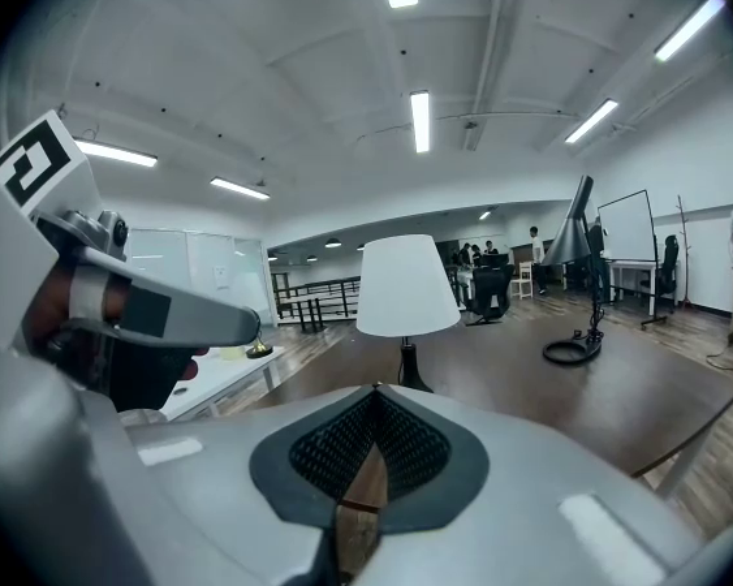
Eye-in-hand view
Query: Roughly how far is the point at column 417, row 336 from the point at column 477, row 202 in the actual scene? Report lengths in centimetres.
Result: 369.5cm
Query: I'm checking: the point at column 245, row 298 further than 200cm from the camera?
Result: no
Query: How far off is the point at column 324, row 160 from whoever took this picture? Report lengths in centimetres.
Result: 349.8cm
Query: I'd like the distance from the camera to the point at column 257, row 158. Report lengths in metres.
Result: 3.046m
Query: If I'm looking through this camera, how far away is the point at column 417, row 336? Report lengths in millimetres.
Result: 808mm
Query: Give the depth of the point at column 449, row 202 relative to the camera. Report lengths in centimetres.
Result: 345.6cm
